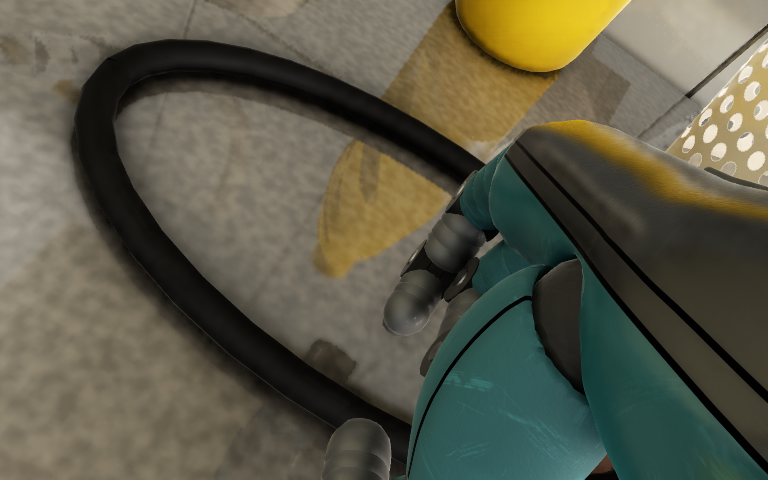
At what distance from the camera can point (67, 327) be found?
17.0 cm

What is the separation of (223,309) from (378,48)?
0.610 ft

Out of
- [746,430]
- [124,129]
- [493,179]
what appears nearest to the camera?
[746,430]

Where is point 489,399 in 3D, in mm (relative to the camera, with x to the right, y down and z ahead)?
(15, 23, 90)

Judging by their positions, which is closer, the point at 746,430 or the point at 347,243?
the point at 746,430

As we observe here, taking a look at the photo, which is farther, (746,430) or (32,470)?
(32,470)

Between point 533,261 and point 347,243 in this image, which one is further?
point 347,243

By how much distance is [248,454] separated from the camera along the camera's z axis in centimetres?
17.4

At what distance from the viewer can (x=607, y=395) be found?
73 mm

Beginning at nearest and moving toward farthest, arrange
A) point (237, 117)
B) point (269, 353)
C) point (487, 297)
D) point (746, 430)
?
1. point (746, 430)
2. point (487, 297)
3. point (269, 353)
4. point (237, 117)

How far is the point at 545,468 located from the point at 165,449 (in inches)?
4.45

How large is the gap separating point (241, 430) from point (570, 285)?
0.400 feet

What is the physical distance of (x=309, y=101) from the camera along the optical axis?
269 mm

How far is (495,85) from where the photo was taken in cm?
35.4

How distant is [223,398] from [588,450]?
0.119 m

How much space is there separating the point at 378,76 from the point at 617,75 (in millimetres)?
225

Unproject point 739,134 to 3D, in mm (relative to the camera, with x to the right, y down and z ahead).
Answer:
(193, -57, 336)

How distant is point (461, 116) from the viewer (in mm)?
320

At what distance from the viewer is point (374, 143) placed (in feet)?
0.901

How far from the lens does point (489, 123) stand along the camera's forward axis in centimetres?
32.9

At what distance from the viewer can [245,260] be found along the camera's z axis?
0.209 meters

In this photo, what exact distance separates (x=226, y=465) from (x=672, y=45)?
45.8 cm

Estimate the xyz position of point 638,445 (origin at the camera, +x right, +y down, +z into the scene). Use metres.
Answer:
(0.028, 0.023, 0.068)
